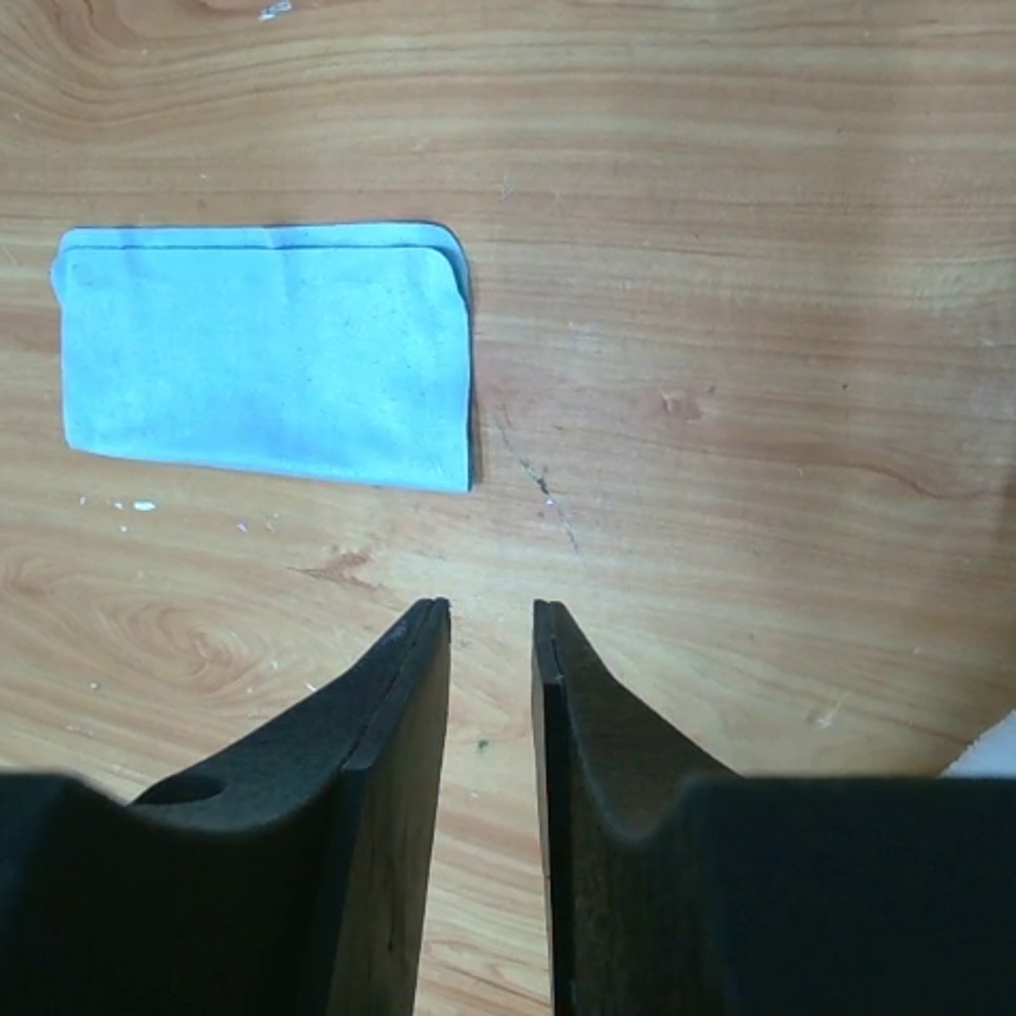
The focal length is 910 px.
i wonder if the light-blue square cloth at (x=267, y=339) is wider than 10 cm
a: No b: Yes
a

